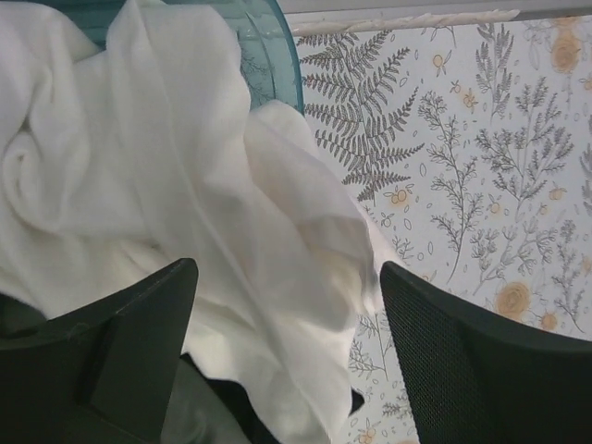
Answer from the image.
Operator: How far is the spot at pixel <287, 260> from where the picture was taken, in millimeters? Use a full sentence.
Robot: The z-distance from the camera to the spot at pixel <287, 260> is 166 millimeters.
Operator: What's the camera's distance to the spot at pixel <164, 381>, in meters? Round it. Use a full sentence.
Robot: The depth of the spot at pixel <164, 381> is 0.12 meters.
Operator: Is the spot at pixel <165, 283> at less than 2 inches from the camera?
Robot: No.
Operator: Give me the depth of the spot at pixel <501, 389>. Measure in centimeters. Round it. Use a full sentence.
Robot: From where the picture was taken, the spot at pixel <501, 389> is about 7 centimeters away.
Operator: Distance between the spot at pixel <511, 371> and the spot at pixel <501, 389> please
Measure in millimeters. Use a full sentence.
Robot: The spot at pixel <511, 371> and the spot at pixel <501, 389> are 6 millimeters apart.
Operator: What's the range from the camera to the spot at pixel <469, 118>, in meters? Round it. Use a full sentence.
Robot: The spot at pixel <469, 118> appears at a camera distance of 0.29 meters.
